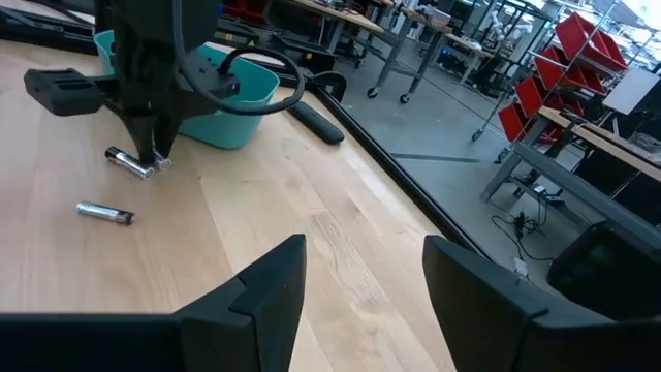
How much do the fingers need to go left or right to get in line with the battery @ (88, 208)? No need to be exact. Tell me briefly.

Approximately 22 centimetres to the left.

Tell me how much farther the gripper must advance to line up with the battery @ (88, 208). No need to be exact. Tell me briefly.

About 16 centimetres.

